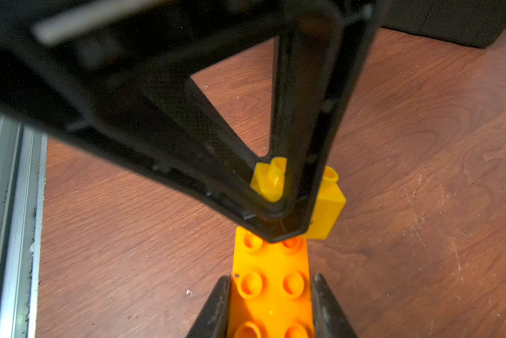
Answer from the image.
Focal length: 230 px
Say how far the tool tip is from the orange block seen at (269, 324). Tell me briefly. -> The orange block seen at (269, 324) lies roughly 0.6 inches from the fingertips.
